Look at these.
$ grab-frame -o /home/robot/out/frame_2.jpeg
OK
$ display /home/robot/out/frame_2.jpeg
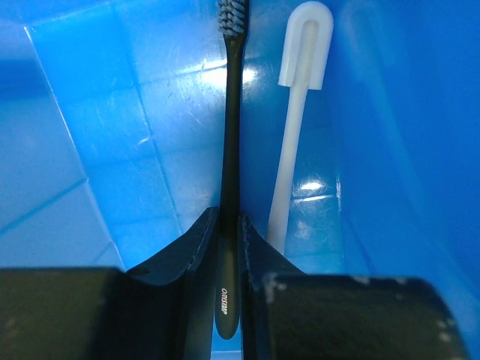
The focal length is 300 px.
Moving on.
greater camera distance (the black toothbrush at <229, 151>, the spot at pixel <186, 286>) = black toothbrush at <229, 151>
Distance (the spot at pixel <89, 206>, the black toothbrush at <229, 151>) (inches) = 3
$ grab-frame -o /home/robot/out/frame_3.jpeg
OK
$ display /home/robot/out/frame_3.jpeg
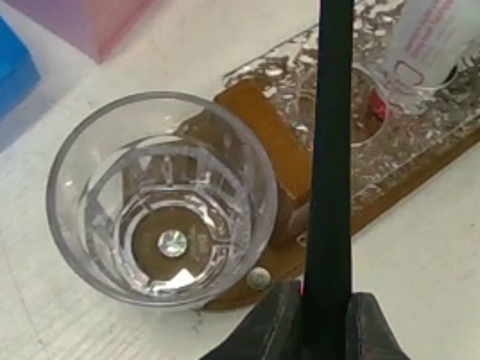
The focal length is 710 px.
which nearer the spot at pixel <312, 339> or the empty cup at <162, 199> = spot at pixel <312, 339>
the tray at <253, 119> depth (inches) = 12
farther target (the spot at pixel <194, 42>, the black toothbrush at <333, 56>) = spot at pixel <194, 42>
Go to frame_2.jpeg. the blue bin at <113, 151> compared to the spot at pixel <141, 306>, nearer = spot at pixel <141, 306>
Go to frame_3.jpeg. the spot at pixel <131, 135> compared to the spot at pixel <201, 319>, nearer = spot at pixel <131, 135>
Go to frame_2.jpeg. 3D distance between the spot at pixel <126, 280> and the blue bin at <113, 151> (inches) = 5
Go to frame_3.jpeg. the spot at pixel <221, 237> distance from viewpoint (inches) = 14
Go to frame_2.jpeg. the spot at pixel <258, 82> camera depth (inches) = 5
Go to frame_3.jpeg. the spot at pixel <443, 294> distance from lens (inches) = 15
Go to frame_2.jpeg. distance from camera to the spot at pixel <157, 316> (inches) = 2
